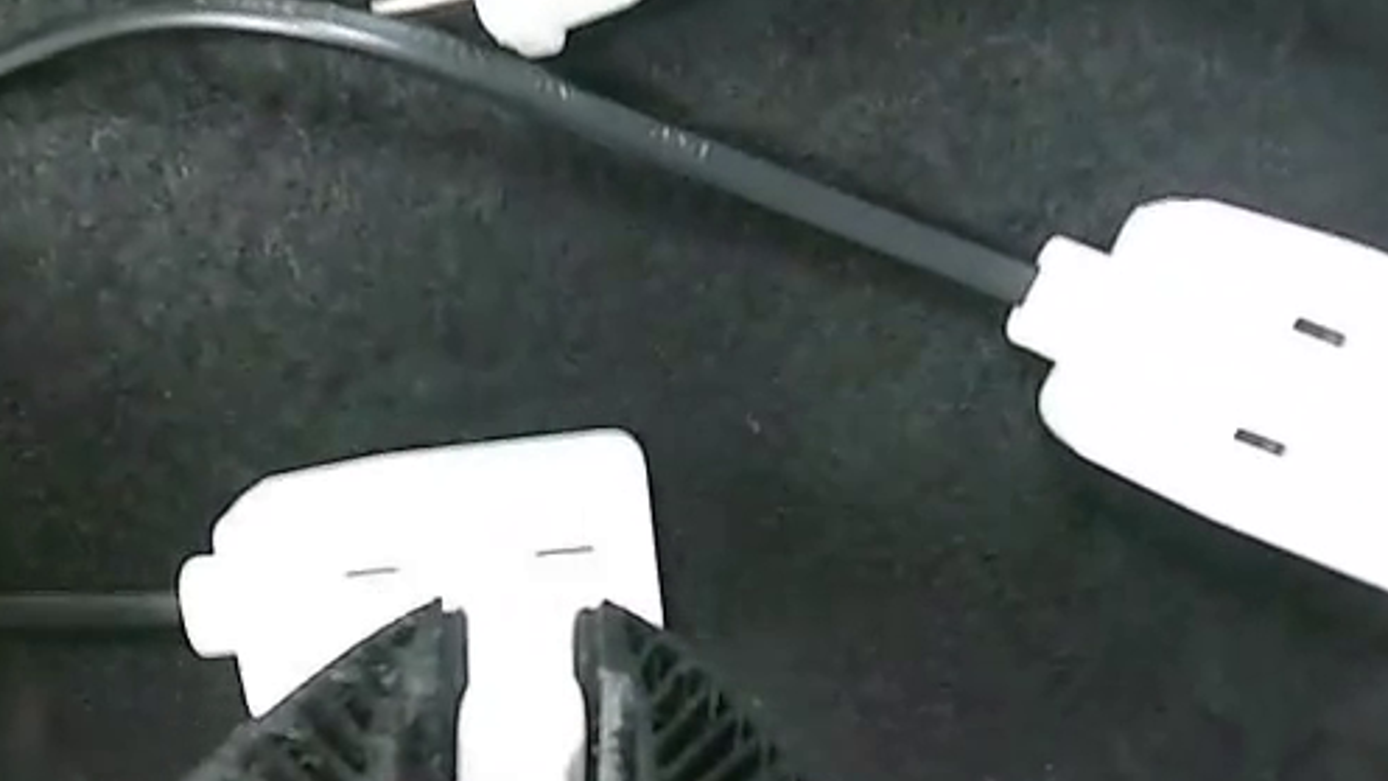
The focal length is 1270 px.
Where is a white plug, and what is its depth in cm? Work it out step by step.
Position in the image: (1288, 379)
Edge pixels: (1233, 526), (1347, 240)
Span in the image = √((1347 - 1233)² + (526 - 240)²) = 308 px
Real span ≈ 2.9 cm
Depth = focal length × real span / span in the image = 1270 × 2.9 / 308 = 12.0 cm
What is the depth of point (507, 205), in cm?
14.0
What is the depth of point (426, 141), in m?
0.139
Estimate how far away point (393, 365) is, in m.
0.147
